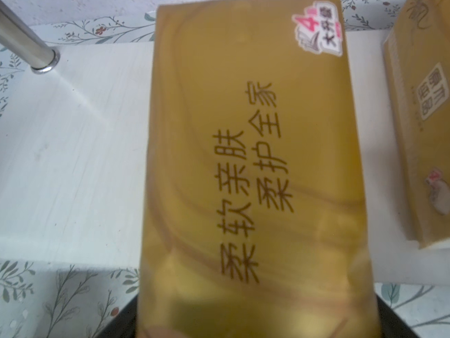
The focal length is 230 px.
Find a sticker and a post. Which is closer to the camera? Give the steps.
Sticker: at (318, 30), depth ≈ 8.6 cm
Post: at (1, 27), depth ≈ 20.0 cm
Compare the depths: 8.6 < 20.0
Closer: sticker
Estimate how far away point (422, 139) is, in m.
0.139
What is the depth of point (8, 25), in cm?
20.2
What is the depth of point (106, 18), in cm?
36.2
